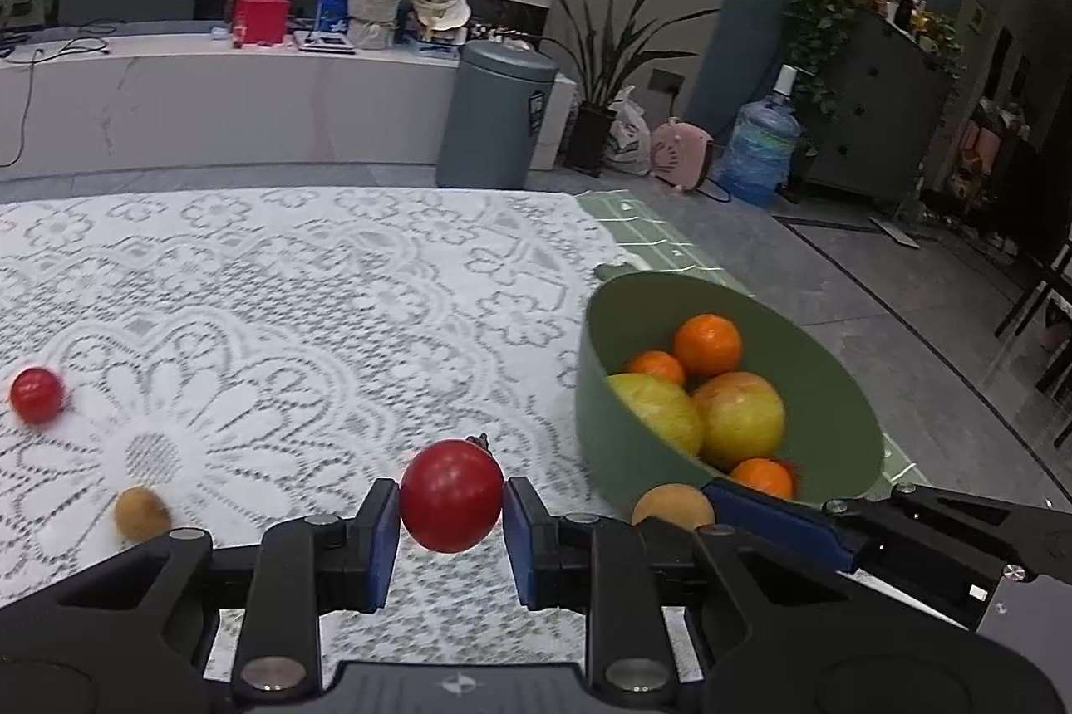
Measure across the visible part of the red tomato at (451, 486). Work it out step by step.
Physical size ~ 2.9 cm
Edges: (447, 552), (454, 439)
Size in pixels = sqrt((454 - 447)**2 + (552 - 439)**2) = 113 px
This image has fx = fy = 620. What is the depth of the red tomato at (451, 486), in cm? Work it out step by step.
Distance = focal length * physical size / size in pixels = 620 * 2.9 / 113 = 15.9 cm
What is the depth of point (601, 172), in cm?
202.0
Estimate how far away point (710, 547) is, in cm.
9.2
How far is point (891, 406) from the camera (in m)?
1.292
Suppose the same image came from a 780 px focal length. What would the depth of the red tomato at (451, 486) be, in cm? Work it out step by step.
Distance = focal length * physical size / size in pixels = 780 * 2.9 / 113 = 20.0 cm
